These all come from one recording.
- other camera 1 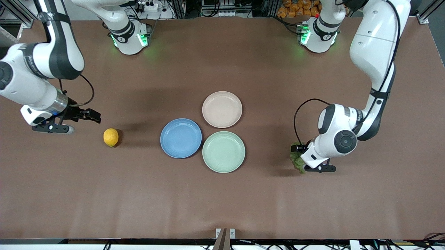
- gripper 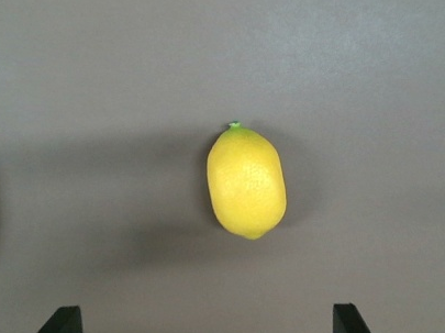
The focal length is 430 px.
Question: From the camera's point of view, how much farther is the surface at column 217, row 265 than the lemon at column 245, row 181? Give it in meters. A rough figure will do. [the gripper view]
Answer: 0.07 m

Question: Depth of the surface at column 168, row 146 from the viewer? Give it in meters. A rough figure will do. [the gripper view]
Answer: 0.36 m

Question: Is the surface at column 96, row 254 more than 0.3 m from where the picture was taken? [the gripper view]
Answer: yes

